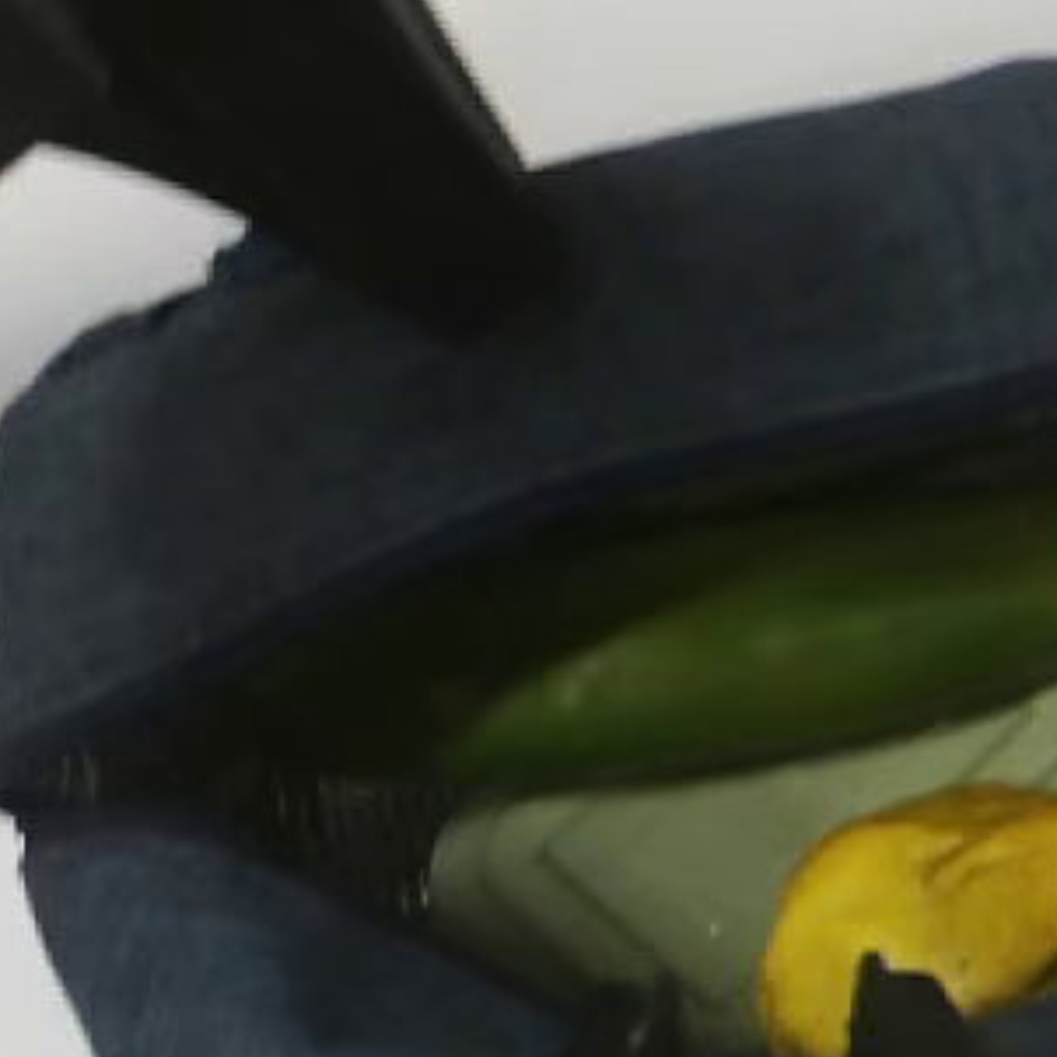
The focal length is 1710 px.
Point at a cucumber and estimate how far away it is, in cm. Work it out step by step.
Position in the image: (733, 642)
Edge pixels: (676, 527), (719, 769)
Size in the image = √((719 − 676)² + (769 − 527)²) = 246 px
Real size ≈ 4.6 cm
Depth = focal length × real size / size in the image = 1710 × 4.6 / 246 = 32.0 cm
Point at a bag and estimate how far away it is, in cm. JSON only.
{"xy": [988, 222], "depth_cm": 23.8}
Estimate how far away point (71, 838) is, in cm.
24.9
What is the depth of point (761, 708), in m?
0.311
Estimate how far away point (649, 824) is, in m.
0.321
